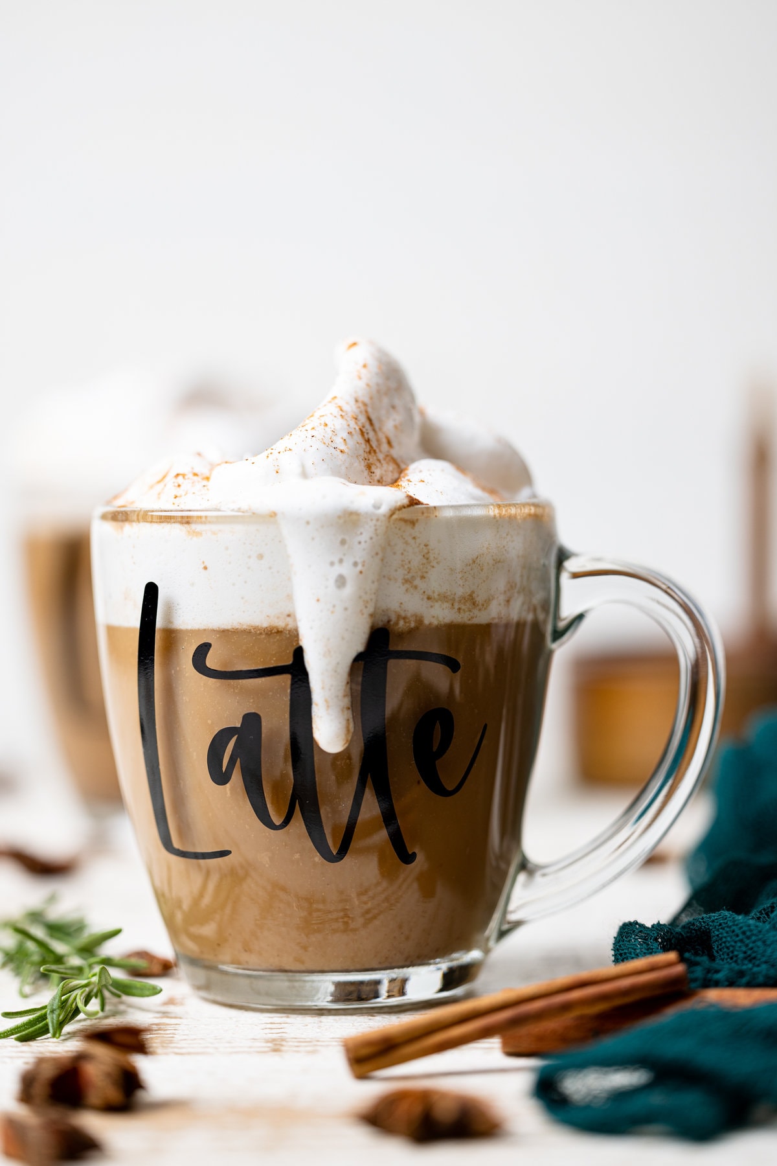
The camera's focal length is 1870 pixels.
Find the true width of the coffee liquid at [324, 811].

8 centimeters

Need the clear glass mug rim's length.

9 centimeters

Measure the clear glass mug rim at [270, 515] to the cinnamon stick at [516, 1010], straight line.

10 centimeters

